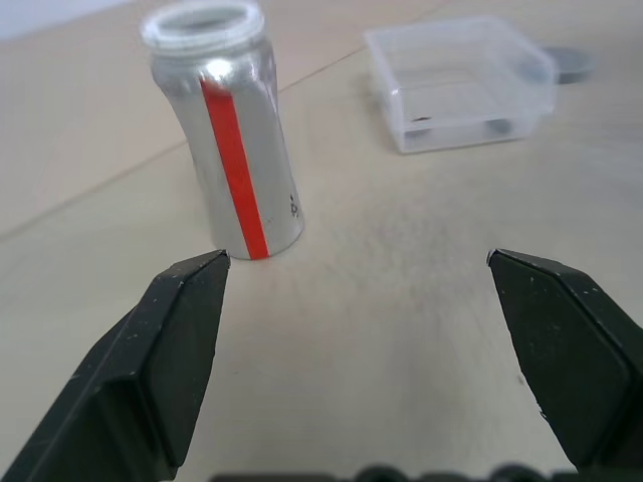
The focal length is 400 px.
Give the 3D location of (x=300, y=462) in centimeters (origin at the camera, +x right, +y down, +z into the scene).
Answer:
(-0.7, 7.2, 12.9)

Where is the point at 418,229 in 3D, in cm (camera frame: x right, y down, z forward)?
(5.2, -0.7, 21.1)

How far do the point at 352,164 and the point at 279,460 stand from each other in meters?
0.180

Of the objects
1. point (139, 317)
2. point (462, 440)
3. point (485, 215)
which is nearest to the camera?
point (139, 317)

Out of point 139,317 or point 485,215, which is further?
point 485,215

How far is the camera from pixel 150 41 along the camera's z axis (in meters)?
0.141

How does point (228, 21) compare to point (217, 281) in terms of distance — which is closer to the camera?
point (217, 281)

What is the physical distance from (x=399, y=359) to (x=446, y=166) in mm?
139

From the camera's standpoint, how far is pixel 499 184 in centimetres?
23.0

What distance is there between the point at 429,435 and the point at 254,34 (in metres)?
0.157

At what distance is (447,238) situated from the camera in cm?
20.4

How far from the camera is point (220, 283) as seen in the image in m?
0.095

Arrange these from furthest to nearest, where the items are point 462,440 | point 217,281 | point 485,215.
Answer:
1. point 485,215
2. point 462,440
3. point 217,281

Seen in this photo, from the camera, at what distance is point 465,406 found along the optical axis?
0.142 metres

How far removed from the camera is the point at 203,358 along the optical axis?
0.260ft

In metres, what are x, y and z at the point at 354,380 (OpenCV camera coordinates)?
(0.013, 0.053, 0.153)

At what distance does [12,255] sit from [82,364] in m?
0.213

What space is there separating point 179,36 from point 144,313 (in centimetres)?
11.5

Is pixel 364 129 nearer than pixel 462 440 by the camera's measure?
No

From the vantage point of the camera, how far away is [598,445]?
0.065 metres

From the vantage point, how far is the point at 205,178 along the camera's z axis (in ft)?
0.571

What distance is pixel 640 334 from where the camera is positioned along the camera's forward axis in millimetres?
64

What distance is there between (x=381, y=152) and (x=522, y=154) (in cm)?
8.9
